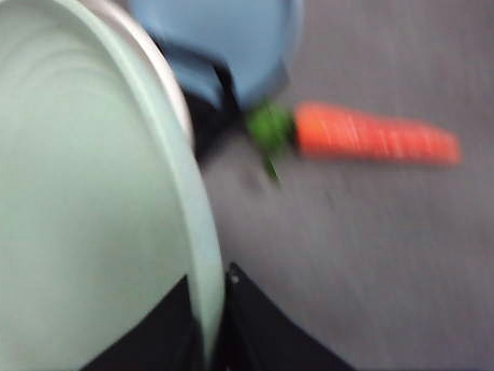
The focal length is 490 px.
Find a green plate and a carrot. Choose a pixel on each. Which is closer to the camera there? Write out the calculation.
Green plate: at (68, 207), depth: about 18.0 cm
Carrot: at (330, 131), depth: about 43.7 cm
Depths: 18.0 < 43.7
Closer: green plate
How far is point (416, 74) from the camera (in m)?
0.489
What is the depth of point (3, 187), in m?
0.207
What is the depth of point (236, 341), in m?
0.098
